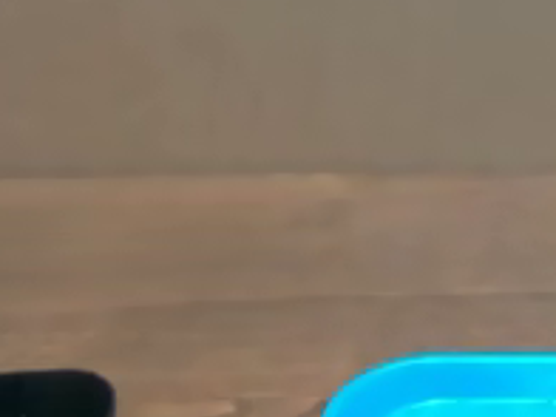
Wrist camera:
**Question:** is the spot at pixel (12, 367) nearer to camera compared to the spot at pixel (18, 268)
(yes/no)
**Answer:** Yes.

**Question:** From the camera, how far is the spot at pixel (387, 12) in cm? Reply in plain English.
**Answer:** It's 57.8cm away.

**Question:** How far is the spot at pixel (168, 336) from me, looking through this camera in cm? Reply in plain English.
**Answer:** 45.5cm or so.

